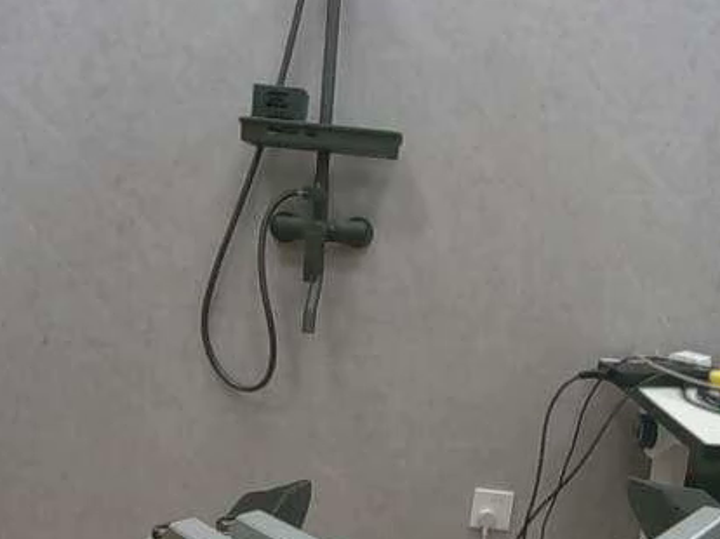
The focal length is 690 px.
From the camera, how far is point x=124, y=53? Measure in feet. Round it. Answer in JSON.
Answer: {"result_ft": 4}
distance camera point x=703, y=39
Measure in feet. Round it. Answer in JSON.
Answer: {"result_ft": 4}
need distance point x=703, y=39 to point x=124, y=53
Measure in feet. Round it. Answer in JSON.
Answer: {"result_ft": 4}
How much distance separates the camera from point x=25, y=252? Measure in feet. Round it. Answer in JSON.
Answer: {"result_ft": 5}
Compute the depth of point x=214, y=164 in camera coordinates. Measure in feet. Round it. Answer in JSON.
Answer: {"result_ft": 4}
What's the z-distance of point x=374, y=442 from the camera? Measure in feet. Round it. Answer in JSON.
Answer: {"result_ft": 5}
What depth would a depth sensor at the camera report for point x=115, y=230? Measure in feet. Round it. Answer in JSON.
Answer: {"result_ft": 5}
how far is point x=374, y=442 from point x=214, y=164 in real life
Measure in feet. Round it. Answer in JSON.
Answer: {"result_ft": 2}
